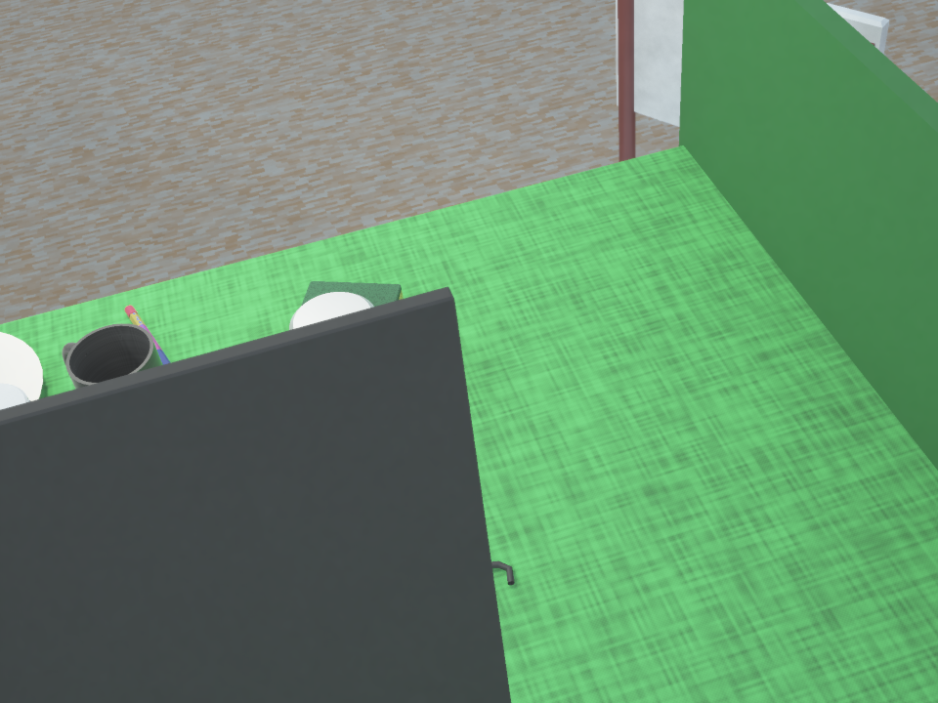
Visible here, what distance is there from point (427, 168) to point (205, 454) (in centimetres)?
246.5

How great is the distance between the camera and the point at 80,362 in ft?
3.345

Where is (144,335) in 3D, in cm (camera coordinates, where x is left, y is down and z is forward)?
(27.9, -1.4, 101.9)

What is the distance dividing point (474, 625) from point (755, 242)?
680 mm

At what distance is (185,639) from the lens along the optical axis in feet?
1.767

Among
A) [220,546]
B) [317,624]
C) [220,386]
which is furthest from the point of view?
[317,624]

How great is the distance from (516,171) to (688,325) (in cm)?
179.2

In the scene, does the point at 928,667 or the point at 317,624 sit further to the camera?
the point at 928,667

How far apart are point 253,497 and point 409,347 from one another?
95 millimetres

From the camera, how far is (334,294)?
1007 mm

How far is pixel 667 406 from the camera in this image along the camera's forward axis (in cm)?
102.8

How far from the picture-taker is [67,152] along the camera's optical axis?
10.116 feet

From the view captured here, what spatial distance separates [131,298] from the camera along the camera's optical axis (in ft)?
3.941

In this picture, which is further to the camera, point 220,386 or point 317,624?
point 317,624

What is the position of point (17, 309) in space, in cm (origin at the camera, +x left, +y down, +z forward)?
(100.9, -9.5, 265.1)

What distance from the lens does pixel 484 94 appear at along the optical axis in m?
3.092

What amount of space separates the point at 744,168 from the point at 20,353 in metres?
0.720

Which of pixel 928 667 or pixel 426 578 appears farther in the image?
pixel 928 667

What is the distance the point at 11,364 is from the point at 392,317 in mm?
795

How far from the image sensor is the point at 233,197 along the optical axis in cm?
287.3

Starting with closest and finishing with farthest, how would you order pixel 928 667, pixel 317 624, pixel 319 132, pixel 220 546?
pixel 220 546, pixel 317 624, pixel 928 667, pixel 319 132

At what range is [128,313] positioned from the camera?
1.172m

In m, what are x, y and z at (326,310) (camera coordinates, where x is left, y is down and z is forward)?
(0.119, -0.035, 0.994)
